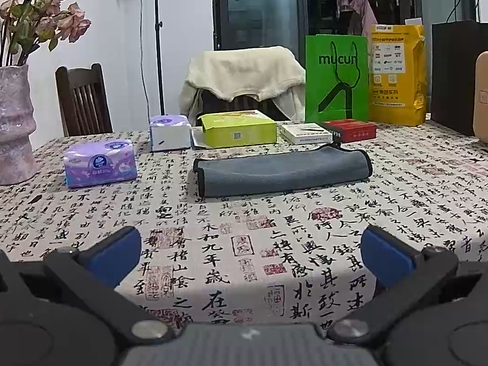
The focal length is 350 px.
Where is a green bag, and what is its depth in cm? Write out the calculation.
Pixel: (336, 84)
Endpoints: (306, 78), (368, 78)
Size in the image = 368 - 306 = 62 px
Physical size: about 18.5 cm
Depth = focal length * physical size / size in the image = 350 * 18.5 / 62 = 104.4 cm
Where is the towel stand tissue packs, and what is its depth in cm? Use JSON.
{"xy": [100, 163], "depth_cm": 57.9}
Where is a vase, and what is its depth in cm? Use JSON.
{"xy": [6, 125], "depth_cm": 56.0}
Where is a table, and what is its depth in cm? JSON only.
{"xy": [236, 252], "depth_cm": 37.7}
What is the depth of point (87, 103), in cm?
129.3
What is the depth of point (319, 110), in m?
0.974
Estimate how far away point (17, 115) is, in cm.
57.9
